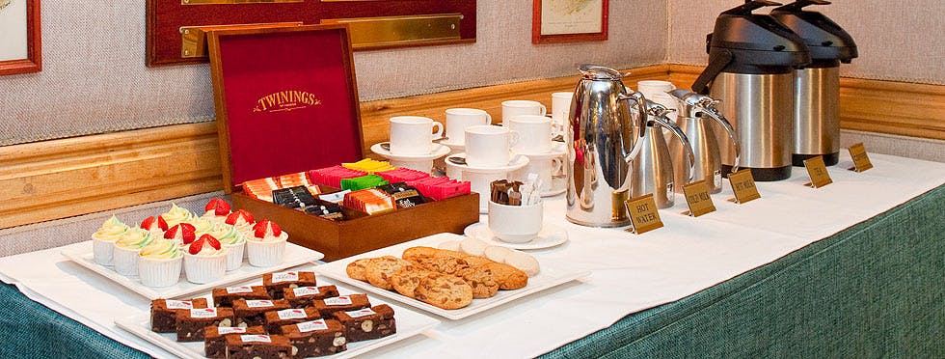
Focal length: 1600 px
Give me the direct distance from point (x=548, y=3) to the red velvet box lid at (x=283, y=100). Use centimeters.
70

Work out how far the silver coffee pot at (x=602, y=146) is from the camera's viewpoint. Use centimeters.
233

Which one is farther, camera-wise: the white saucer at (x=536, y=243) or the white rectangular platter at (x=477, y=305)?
white saucer

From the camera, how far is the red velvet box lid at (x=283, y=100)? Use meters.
2.44

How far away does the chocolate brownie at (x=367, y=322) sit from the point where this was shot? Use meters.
1.83

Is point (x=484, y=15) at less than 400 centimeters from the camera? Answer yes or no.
Yes

